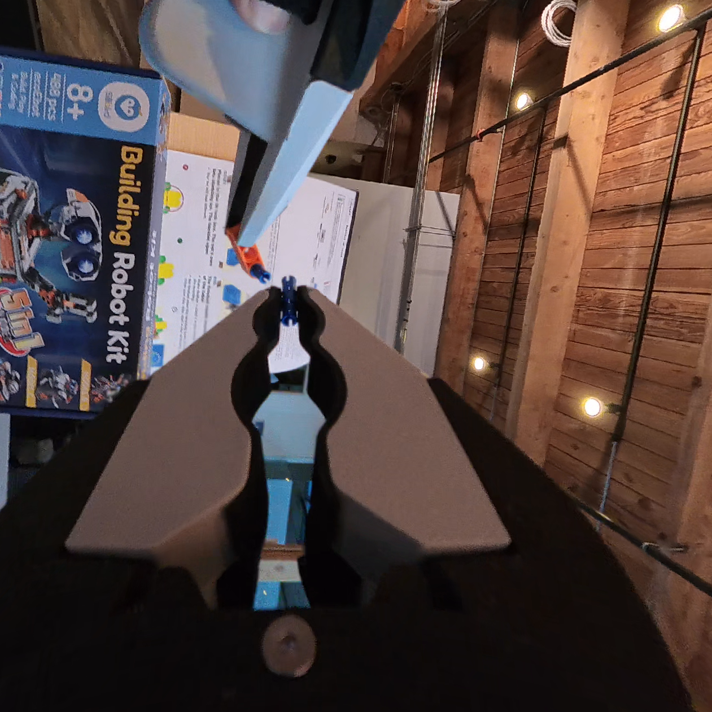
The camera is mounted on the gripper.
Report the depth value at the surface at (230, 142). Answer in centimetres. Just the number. 52
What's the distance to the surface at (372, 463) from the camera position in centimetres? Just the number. 8
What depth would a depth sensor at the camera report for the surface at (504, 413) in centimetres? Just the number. 414
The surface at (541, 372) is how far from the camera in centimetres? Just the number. 350
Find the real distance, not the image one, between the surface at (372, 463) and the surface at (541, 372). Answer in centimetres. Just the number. 365
